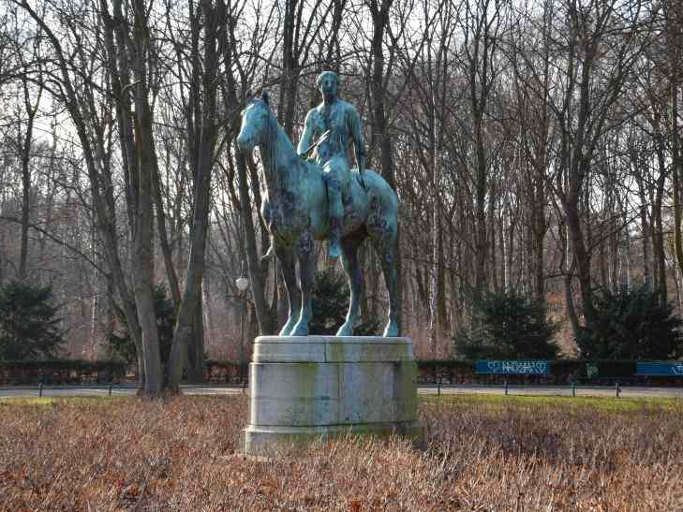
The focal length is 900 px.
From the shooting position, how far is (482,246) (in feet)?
108

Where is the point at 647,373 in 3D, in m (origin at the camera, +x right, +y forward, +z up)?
(9.47, 27.86, -3.65)

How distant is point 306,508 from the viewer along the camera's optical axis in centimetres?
683

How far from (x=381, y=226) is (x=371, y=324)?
19.3 metres

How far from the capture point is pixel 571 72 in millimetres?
30399

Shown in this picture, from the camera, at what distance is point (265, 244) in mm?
24167

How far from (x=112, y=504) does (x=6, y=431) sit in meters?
6.40

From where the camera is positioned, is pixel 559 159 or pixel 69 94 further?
pixel 559 159

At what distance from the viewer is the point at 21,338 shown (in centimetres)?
3505

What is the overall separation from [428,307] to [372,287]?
404 centimetres

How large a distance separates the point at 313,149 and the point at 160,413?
17.7 ft

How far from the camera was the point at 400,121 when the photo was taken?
134 ft

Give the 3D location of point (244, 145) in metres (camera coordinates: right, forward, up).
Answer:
(-1.10, 10.25, 1.26)

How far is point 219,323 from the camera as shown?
59883 millimetres

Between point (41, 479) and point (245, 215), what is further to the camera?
point (245, 215)

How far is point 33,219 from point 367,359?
4450cm

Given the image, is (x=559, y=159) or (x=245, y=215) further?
(x=559, y=159)

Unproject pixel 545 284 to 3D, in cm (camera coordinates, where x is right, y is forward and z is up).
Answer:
(1384, 6097, -190)

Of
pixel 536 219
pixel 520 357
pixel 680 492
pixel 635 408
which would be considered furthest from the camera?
pixel 536 219

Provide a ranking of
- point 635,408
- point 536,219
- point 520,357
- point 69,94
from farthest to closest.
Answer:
point 536,219 > point 520,357 > point 69,94 > point 635,408

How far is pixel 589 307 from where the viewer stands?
30.2 m

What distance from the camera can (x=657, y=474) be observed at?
27.1ft

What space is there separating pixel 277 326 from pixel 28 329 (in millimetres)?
12862
